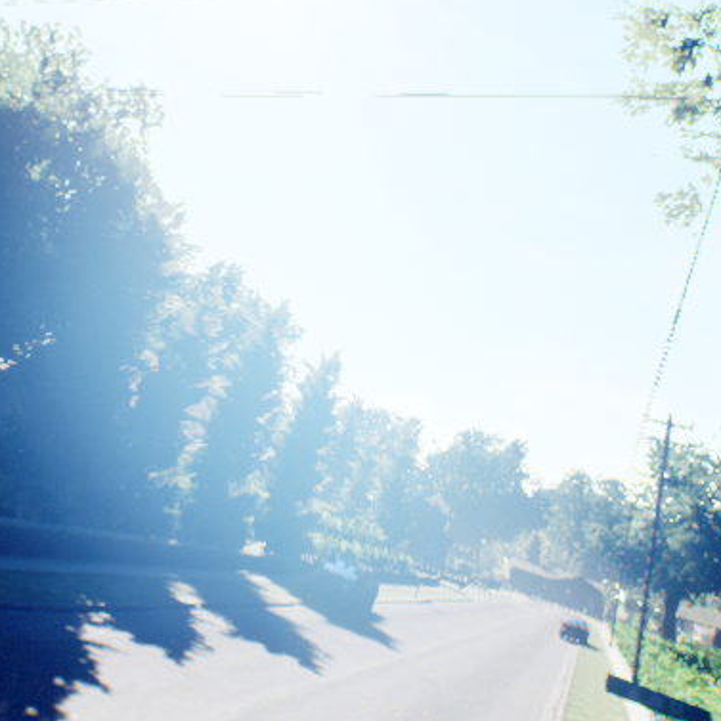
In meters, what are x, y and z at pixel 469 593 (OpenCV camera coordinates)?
(10.52, 22.09, 61.94)

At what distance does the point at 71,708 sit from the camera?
8326mm

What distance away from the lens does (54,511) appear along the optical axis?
16.0m

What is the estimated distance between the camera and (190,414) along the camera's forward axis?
72.4 feet

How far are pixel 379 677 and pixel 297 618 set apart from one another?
187 inches

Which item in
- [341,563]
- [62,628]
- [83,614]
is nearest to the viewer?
[62,628]

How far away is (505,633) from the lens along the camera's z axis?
3610cm

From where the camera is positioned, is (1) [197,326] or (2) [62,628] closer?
(2) [62,628]

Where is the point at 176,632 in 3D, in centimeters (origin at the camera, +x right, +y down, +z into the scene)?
(-389, 564, 1367)

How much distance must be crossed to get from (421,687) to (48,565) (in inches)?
377

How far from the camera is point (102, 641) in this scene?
37.4 feet

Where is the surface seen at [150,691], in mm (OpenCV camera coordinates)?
(-3174, 4906, 9828)

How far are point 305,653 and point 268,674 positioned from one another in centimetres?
293

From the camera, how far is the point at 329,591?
23.6m

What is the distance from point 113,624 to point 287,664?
3802 mm

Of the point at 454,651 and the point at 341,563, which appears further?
the point at 341,563

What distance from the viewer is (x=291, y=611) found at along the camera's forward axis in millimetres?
20780

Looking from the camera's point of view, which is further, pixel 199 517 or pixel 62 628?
pixel 199 517

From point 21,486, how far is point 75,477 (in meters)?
1.40

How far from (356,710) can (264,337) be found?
16.1m

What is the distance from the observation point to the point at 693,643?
81733mm

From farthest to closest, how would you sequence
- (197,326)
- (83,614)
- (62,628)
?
(197,326), (83,614), (62,628)

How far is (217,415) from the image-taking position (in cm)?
2504
